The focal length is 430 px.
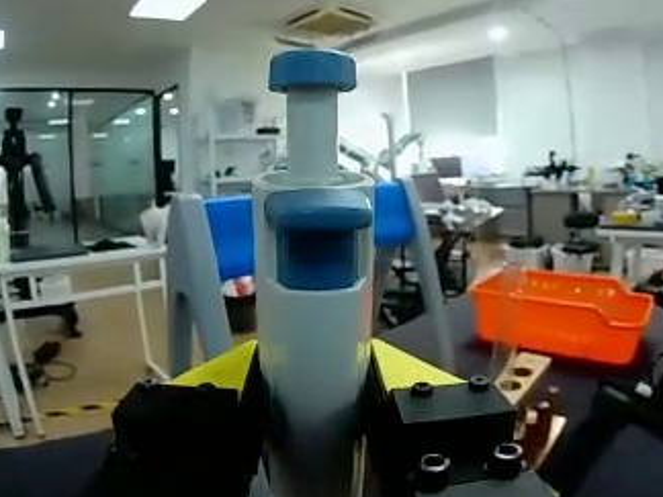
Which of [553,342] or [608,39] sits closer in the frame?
[553,342]

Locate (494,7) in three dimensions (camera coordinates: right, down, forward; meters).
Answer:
(1.600, -2.241, 3.477)

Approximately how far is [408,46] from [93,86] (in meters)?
4.167

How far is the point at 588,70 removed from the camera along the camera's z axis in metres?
4.208

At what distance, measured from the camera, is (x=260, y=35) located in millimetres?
4396

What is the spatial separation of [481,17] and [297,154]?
14.615 ft

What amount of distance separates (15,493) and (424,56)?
225.30 inches

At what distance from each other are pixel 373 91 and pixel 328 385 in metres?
6.232

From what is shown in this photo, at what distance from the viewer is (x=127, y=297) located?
358.6cm

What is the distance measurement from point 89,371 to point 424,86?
5.670 meters

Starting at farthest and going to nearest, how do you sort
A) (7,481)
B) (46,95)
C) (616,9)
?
1. (46,95)
2. (616,9)
3. (7,481)

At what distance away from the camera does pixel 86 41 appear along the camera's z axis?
3.822m

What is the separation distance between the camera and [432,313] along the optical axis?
0.514 m

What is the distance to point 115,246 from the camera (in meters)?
1.795

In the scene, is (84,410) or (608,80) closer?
(84,410)

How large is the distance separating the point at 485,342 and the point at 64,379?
2.197m

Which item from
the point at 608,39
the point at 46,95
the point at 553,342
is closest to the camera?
the point at 553,342

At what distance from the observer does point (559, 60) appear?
14.661 ft

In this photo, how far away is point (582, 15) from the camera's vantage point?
133.62 inches

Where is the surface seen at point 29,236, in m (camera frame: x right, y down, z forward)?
(-2.039, -0.009, 2.446)

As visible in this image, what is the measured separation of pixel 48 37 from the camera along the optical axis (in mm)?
3462

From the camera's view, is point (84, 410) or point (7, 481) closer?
point (7, 481)

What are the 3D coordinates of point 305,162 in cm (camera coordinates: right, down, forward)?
(-0.5, -1.6, 8.1)
